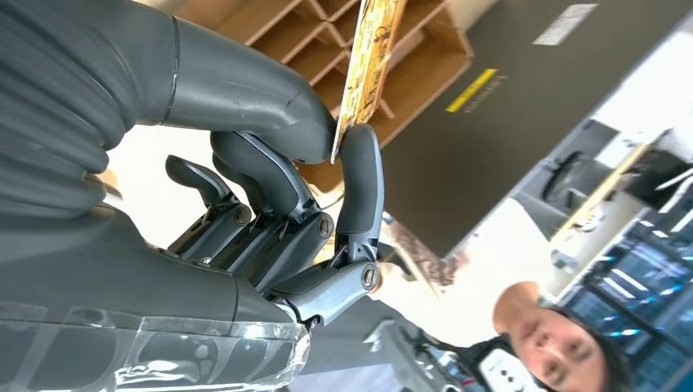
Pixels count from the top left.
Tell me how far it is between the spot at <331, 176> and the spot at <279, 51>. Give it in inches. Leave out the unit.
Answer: 4.7
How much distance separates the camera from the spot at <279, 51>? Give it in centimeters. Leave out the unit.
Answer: 28.0
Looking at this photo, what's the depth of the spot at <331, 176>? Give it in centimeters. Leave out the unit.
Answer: 33.6
